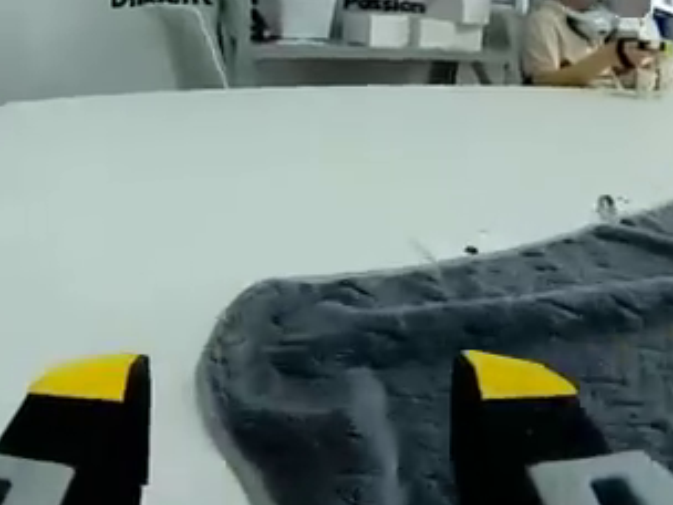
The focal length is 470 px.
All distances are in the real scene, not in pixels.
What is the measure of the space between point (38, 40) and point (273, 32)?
129.6 cm

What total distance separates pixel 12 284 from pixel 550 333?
0.33 metres

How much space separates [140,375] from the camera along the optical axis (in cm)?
10.5

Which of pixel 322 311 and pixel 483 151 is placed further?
pixel 483 151

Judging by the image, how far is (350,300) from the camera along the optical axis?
0.27 m

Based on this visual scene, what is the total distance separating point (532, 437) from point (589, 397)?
15.7 centimetres

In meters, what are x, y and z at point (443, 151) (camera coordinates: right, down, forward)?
(0.131, -0.119, 0.547)

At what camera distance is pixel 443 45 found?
7.857 ft

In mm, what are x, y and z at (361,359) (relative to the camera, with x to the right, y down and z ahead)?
(12, 53, 225)

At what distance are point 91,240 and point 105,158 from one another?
0.624 feet

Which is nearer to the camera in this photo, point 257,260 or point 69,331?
point 69,331

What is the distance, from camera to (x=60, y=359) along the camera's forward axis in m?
0.21

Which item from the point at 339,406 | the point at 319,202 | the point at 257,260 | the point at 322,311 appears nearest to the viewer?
the point at 339,406

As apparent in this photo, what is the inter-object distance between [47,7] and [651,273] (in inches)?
105.09

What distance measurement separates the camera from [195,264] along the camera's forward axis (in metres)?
0.30

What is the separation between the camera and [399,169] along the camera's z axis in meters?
0.48

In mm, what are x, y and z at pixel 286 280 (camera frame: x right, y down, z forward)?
(-30, 17, 279)

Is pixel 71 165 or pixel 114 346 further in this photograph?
pixel 71 165

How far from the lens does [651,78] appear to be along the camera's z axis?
1.12m

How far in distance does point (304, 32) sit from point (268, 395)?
2.29m

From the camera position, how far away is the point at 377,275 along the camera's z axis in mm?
296

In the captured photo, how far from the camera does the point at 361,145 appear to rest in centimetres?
55.6

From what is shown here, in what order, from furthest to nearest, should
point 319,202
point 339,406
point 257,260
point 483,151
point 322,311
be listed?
point 483,151
point 319,202
point 257,260
point 322,311
point 339,406
